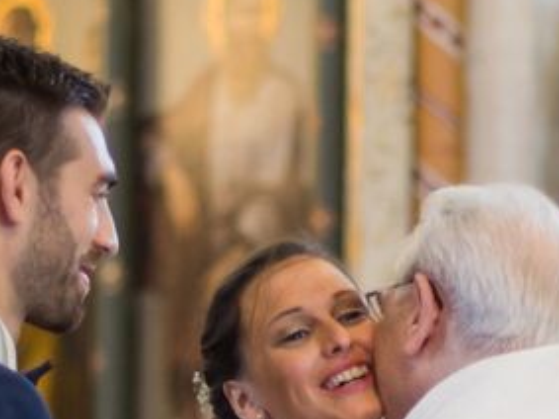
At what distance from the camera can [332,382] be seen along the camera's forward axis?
3.75 meters

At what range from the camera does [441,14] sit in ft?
27.2

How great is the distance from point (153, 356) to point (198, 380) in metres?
5.51

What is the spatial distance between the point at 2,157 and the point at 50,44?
6.85 meters

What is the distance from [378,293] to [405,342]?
156 mm

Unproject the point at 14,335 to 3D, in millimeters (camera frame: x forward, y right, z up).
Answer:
(3124, -305, -145)

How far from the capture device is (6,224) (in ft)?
10.0

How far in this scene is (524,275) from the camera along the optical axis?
3141 millimetres

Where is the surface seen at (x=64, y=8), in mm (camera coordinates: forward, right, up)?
(9812, -779, 725)

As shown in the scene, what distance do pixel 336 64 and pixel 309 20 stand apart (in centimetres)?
23

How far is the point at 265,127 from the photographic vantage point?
30.5 feet

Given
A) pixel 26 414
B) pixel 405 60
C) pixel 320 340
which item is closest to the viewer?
pixel 26 414

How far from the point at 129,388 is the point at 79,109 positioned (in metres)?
6.43

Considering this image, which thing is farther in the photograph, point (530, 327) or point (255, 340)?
point (255, 340)

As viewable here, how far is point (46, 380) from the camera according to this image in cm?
981

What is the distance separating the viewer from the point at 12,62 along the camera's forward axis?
10.1 ft

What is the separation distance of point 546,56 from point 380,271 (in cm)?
86

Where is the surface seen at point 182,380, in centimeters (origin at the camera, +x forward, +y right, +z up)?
(946, -34, -60)

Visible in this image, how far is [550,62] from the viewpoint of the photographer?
8.42 metres

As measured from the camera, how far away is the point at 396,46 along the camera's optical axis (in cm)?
830

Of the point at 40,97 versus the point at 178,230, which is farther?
the point at 178,230

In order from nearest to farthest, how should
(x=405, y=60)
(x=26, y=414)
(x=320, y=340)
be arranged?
1. (x=26, y=414)
2. (x=320, y=340)
3. (x=405, y=60)
